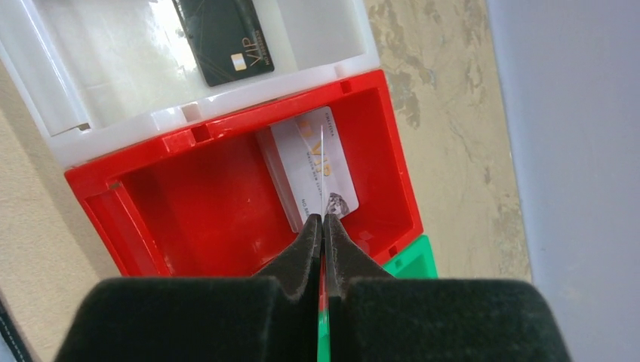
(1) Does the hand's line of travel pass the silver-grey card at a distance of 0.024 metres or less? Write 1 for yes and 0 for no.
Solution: 0
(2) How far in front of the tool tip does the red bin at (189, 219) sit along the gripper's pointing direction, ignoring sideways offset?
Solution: Looks like 0.038 metres.
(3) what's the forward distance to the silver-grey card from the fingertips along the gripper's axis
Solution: It's 0.082 metres.
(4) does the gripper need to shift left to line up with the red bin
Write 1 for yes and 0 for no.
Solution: 1
